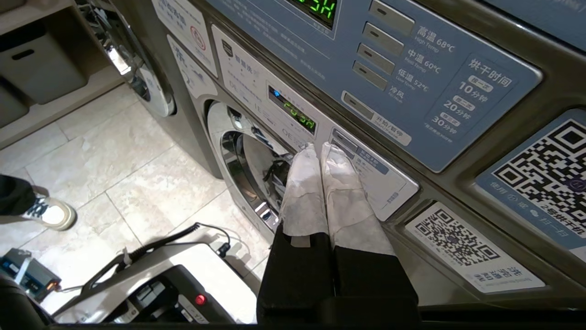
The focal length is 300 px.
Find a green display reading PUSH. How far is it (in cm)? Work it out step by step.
Location: (304, 120)
Endpoints: (268, 91), (315, 129)
Span in the image = √((315 − 268)² + (129 − 91)²) = 60 px
True span ≈ 7.0 cm
Distance from the camera = focal length × true span ÷ span in the image = 300 × 7.0 ÷ 60 = 35.0 cm
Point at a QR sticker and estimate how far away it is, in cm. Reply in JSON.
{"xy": [544, 172], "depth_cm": 17.5}
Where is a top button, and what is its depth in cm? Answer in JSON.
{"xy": [395, 19], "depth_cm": 17.0}
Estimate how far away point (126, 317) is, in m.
0.977
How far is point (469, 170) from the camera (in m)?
0.210
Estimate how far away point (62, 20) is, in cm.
154.7
